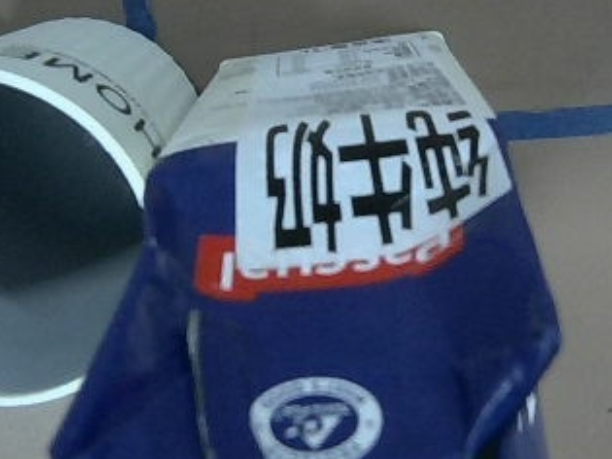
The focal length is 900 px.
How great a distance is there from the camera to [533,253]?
0.142 meters

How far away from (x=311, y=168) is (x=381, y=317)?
0.038 metres

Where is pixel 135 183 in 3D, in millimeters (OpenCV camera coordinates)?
(-38, -10, 202)

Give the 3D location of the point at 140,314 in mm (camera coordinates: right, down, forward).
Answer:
(-25, 13, 138)

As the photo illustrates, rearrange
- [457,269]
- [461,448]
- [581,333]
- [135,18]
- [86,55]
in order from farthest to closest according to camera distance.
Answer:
[581,333]
[135,18]
[86,55]
[457,269]
[461,448]

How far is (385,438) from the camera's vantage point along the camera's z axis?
0.393 ft

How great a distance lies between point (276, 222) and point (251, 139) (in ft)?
0.087

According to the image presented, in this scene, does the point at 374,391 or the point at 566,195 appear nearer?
the point at 374,391

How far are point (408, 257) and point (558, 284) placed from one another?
182 mm

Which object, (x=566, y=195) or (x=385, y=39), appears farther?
(x=566, y=195)

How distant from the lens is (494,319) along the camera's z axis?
0.131 metres

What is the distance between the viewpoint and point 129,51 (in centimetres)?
25.8

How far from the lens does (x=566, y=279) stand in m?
0.308

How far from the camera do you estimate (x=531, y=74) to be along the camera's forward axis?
283 mm

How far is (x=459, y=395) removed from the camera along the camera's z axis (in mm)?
122

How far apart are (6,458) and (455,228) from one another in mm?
253

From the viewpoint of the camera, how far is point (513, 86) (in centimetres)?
28.5

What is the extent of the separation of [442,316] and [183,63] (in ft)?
0.583

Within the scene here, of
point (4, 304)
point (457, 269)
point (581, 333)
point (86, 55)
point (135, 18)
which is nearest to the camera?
point (457, 269)

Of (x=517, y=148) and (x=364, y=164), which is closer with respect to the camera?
(x=364, y=164)

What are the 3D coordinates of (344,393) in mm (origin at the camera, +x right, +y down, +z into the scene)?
(5, 23, 125)

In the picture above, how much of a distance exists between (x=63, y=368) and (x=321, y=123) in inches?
3.95

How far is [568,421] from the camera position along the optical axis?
1.077 feet
